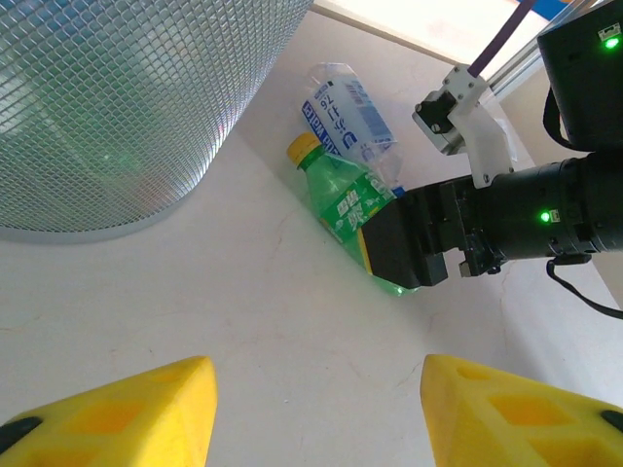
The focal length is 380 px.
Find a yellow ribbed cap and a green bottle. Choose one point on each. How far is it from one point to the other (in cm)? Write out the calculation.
Yellow ribbed cap: at (306, 143), depth ≈ 33.2 cm
Green bottle: at (347, 194), depth ≈ 30.6 cm
Offset across the image ≈ 5.7 cm
Depth offset = 33.2 - 30.6 = 2.6 cm
Distance = √(offset across the image² + depth offset²) = √(5.7² + 2.6²) = 6.3 cm
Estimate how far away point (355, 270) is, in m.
0.338
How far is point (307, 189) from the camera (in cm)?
35.5
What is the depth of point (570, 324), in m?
0.478
